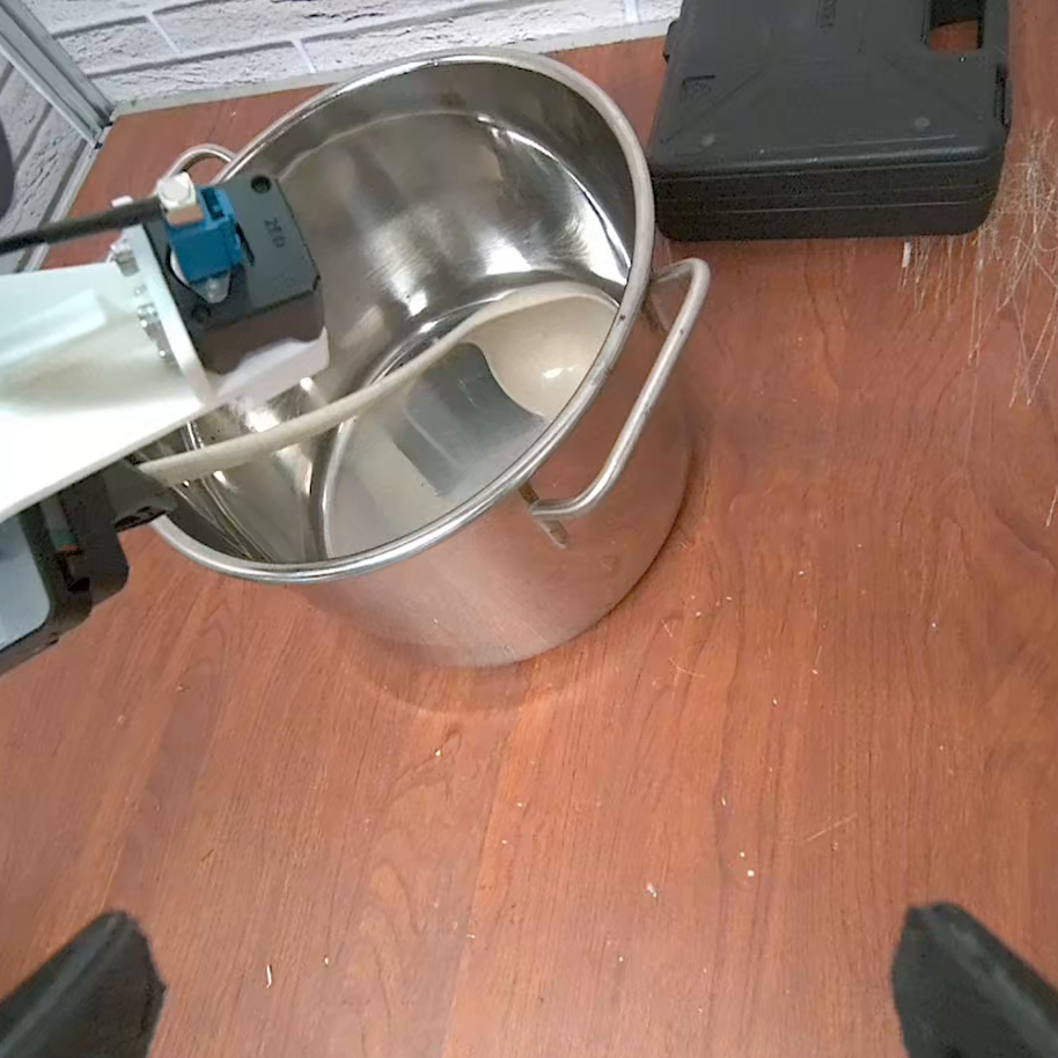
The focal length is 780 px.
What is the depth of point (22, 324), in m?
0.18
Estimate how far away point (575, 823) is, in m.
0.39
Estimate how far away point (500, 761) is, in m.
0.41
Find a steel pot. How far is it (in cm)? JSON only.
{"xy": [464, 518], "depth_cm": 27.8}
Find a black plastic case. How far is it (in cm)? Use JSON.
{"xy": [827, 127], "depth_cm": 42.5}
